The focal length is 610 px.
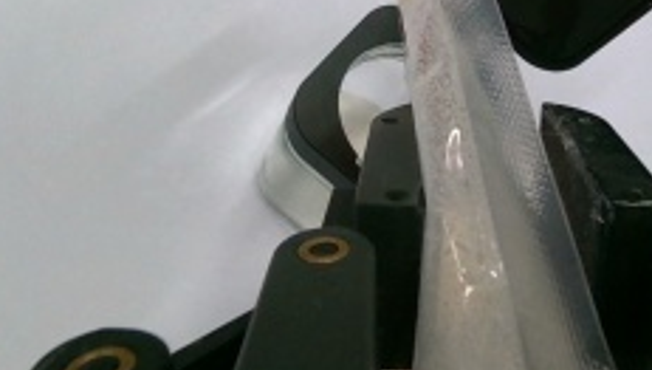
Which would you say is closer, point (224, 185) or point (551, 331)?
point (551, 331)

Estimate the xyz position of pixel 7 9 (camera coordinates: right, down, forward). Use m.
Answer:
(-0.133, -0.075, 0.278)

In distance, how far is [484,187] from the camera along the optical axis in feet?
0.268

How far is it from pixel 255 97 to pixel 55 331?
0.413ft

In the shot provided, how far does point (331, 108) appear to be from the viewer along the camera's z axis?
0.213m

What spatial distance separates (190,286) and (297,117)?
0.098m

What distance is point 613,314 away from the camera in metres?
0.077

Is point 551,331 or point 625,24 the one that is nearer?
point 551,331

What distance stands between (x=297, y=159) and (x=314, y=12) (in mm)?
123

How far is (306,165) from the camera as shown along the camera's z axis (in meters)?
0.222

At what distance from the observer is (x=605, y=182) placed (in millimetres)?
79

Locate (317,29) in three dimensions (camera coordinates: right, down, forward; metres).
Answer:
(-0.004, -0.080, 0.315)

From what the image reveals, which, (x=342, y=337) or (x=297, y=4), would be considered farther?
(x=297, y=4)

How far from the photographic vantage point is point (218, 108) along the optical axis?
290 millimetres

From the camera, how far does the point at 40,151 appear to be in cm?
26.7

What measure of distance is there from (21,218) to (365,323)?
22.8 cm

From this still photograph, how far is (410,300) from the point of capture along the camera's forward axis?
8.3 cm

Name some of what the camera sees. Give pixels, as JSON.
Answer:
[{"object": "bag", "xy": [469, 91]}]
